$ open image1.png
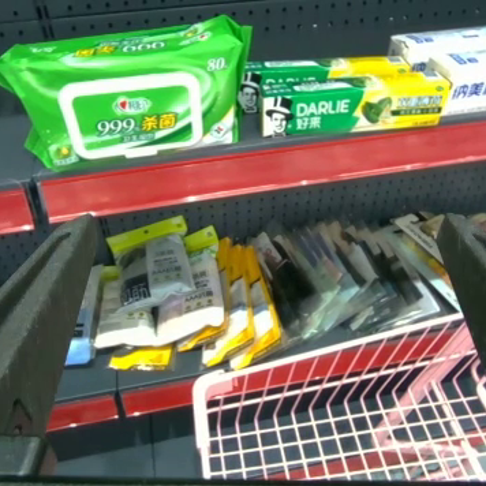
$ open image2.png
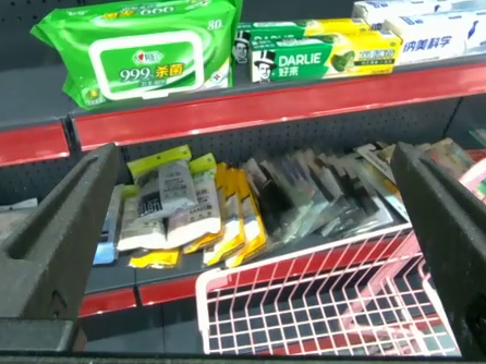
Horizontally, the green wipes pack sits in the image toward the left.
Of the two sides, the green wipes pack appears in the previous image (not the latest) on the left.
